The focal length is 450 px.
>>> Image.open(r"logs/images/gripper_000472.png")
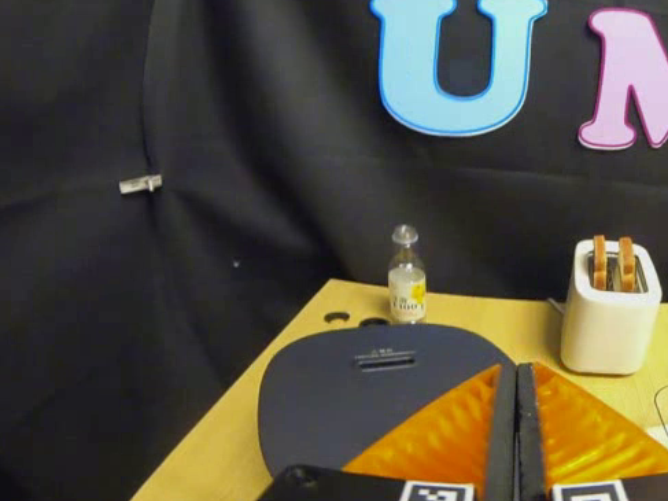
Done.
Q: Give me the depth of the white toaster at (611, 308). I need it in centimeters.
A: 48.5 cm from the camera.
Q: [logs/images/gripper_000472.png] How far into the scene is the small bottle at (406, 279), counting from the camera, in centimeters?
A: Roughly 69.8 cm.
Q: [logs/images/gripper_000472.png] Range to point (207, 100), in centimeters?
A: Roughly 88.0 cm from the viewpoint.
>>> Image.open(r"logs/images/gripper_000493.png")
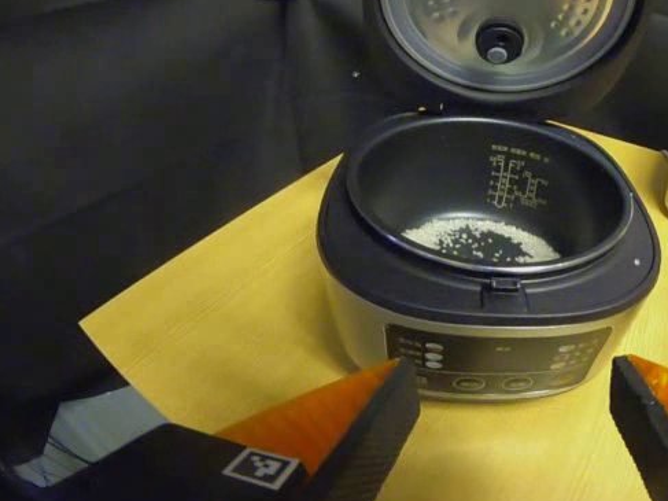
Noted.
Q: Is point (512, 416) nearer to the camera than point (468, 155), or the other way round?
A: Closer: point (512, 416)
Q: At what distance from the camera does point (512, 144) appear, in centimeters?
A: That's 35.6 cm.
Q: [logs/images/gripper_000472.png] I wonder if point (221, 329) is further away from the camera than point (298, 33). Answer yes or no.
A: yes
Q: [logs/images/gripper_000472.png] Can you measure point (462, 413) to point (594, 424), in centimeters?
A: Straight line: 3.8 cm.
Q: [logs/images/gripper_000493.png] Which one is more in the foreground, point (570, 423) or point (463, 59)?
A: point (570, 423)
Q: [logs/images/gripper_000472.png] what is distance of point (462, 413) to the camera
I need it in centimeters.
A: Around 12.0 cm.
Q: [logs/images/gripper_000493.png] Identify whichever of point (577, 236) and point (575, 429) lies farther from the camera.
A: The farther one is point (577, 236).
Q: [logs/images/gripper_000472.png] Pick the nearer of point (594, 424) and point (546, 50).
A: Point (594, 424) is nearer the lens.
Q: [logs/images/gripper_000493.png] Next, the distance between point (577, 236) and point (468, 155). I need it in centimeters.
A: 13.1 cm
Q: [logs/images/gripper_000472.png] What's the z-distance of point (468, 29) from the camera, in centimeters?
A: Close to 66.5 cm.
